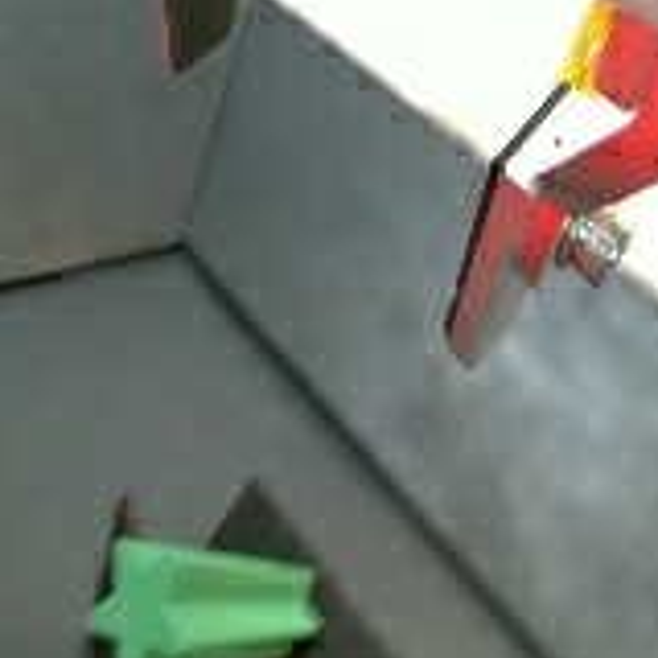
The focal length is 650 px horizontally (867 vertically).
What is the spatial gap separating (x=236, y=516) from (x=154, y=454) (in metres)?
0.07

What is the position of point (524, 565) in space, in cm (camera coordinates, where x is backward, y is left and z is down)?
(-43.1, -12.5, 11.4)

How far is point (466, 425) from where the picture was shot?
0.47 metres

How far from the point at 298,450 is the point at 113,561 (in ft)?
0.64

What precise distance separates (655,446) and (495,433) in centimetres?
10.1

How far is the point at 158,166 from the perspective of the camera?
53.5 centimetres

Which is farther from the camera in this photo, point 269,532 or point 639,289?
point 639,289

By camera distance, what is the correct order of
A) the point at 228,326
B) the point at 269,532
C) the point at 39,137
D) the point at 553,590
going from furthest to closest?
the point at 228,326, the point at 39,137, the point at 553,590, the point at 269,532

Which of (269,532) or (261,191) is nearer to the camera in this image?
(269,532)

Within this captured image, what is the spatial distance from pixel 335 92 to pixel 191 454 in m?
0.29

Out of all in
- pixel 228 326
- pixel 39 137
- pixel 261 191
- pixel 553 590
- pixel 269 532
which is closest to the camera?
pixel 269 532

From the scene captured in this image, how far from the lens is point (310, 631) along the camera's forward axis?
31.9cm

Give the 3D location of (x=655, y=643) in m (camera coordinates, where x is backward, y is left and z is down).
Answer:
(-0.407, -0.196, 0.142)

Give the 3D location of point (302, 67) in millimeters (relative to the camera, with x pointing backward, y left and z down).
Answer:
(-591, 25, -182)

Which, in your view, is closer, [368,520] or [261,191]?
[368,520]

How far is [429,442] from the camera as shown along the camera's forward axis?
465 millimetres

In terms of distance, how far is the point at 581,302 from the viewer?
1.579 ft

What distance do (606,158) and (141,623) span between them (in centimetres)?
16.9

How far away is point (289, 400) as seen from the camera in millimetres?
489

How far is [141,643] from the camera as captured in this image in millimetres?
198

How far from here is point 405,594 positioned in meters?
0.41

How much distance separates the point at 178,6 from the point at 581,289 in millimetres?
407

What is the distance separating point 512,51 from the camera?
608 mm
